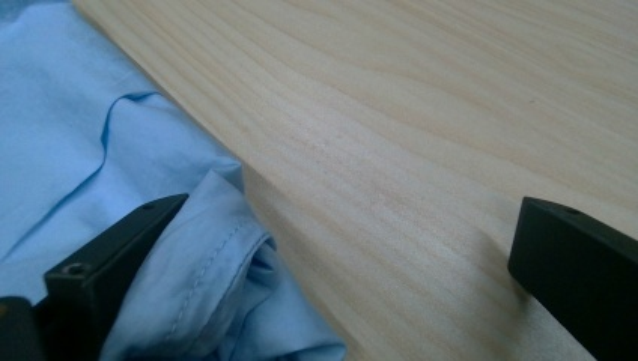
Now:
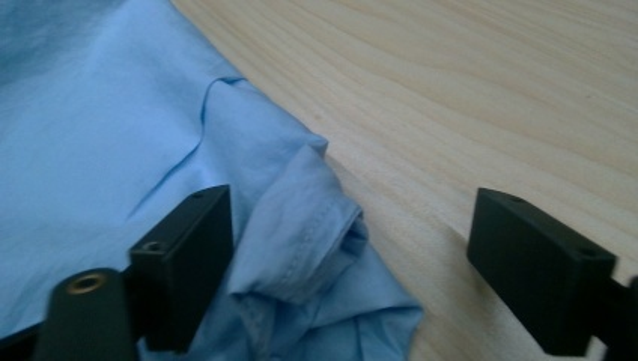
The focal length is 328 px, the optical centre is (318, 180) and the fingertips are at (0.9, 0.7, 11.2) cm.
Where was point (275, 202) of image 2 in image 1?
[168, 242]
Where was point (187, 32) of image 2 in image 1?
[90, 44]
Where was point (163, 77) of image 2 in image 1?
[59, 97]
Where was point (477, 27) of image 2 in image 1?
[421, 25]
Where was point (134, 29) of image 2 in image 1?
[28, 44]
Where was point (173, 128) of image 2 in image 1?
[69, 152]
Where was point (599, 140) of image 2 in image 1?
[541, 150]
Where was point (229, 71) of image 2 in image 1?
[139, 84]
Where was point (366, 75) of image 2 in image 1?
[300, 80]
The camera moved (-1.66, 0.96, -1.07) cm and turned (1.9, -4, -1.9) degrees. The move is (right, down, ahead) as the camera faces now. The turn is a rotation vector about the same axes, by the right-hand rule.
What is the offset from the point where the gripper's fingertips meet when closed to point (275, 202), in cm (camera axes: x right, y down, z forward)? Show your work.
Match in image 1: (168, 242)
Lens distortion: small
Corrected for the turn = (168, 242) rotated by (-1.9, 4, 1.9) degrees = (192, 247)
Parallax in x = 192 - 275 = -83 px
Pixels from centre = 192 - 318 = -126 px
Depth = (focal length * move right - pixels from centre * move ahead) / parallax = (328 * (-1.66) - (-126) * (-1.07)) / (-83) = (-544.48 - 134.82) / (-83) = -679.3 / (-83) = 8.2 cm
Right of the camera = (x - centre x) * depth / focal length = (275 - 318) * 8.2 / 328 = -1.1 cm
Down from the camera = (y - centre y) * depth / focal length = (202 - 180) * 8.2 / 328 = 0.5 cm
Offset = (right, down, depth) - fingertips = (-1.1, 0.5, 8.2) - (0.9, 0.7, 11.2) = (-2.0, -0.2, -3.0) cm
Between the fingers? maybe
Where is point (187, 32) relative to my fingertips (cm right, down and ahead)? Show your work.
Match in image 1: (90, 44)
Lens distortion: small
Corrected for the turn = (90, 44) rotated by (-1.9, 4, 1.9) degrees = (129, 55)
Parallax in x = 129 - 187 = -58 px
Pixels from centre = 129 - 318 = -189 px
Depth = (focal length * move right - pixels from centre * move ahead) / parallax = (328 * (-1.66) - (-189) * (-1.07)) / (-58) = (-544.48 - 202.23) / (-58) = -746.71 / (-58) = 12.9 cm
Right of the camera = (x - centre x) * depth / focal length = (187 - 318) * 12.9 / 328 = -5.2 cm
Down from the camera = (y - centre y) * depth / focal length = (32 - 180) * 12.9 / 328 = -5.8 cm
Offset = (right, down, depth) - fingertips = (-5.2, -5.8, 12.9) - (0.9, 0.7, 11.2) = (-6.1, -6.5, 1.7) cm
Between the fingers? no
